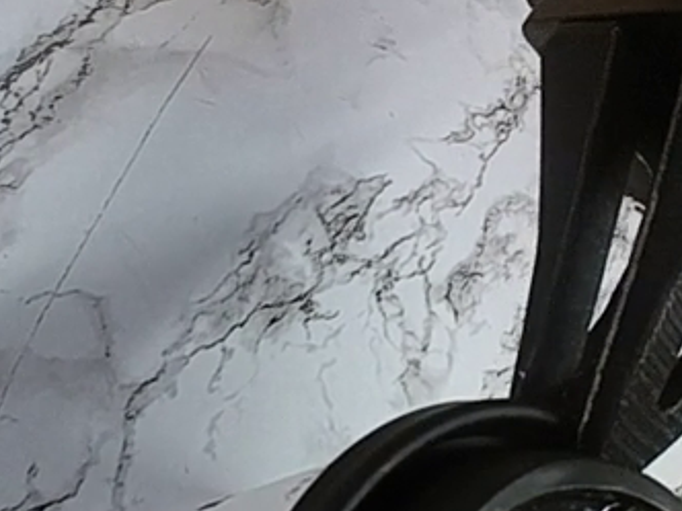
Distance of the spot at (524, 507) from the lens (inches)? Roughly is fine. 3 inches
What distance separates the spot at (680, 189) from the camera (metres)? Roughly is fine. 0.10 metres
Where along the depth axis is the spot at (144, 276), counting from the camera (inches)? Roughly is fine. 8 inches
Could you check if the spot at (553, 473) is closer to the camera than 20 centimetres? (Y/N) Y
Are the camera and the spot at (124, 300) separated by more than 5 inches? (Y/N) Y
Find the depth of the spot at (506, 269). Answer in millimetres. 287 millimetres
